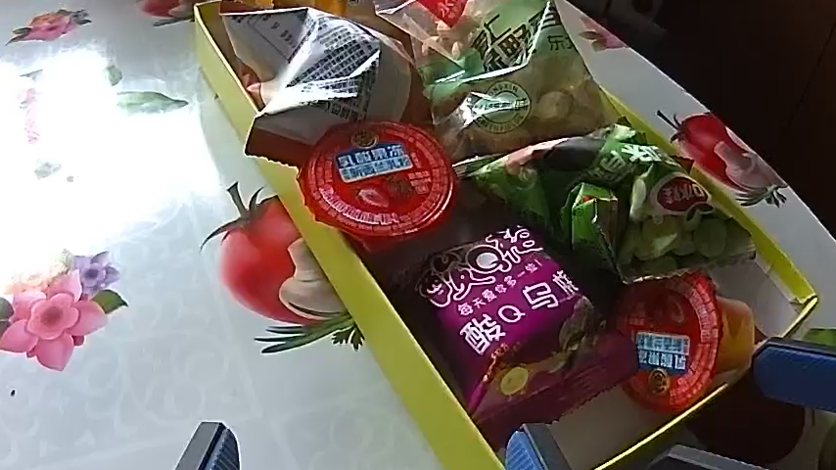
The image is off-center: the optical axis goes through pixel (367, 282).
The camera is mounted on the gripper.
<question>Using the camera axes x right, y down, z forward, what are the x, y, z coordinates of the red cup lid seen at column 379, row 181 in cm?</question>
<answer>(0.4, -3.1, 18.0)</answer>
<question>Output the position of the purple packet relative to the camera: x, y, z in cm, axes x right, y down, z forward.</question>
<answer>(4.3, 1.6, 15.7)</answer>
